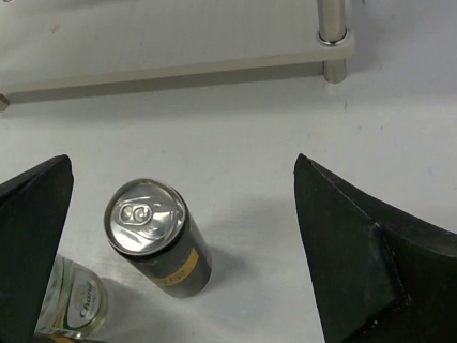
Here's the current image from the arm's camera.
Prompt: In order to align with the can seen at (x=150, y=227), should the arm translate left or right?
Response: Left

Prompt: In which lateral direction, left or right, does the bottle seen at (x=74, y=310) sit relative to the gripper?
Response: Left

Prompt: How much more forward travel do the fingers need to be level with the bottle seen at (x=74, y=310), in millimetres?
Response: 15 mm

Prompt: Given the gripper's current pointing direction, how far ahead of the fingertips is the can seen at (x=150, y=227), in millimetres?
Response: 38 mm

